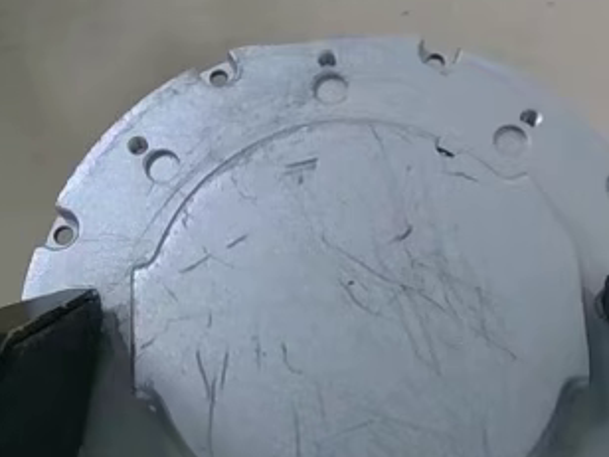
Estimate how far from the lens the surface at x=244, y=428 is. I need it in mm. Number only. Answer: 89
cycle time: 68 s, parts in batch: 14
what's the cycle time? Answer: 68 s
Please tell me the depth of the grey lid at x=352, y=343 as seen from the camera. I need it in mm. Number only. Answer: 92
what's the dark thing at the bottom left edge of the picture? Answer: it looks like a black finger or jaw of the gripper.
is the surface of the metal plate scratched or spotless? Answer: scratched
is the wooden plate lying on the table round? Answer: it's rounded, but metal, not wooden
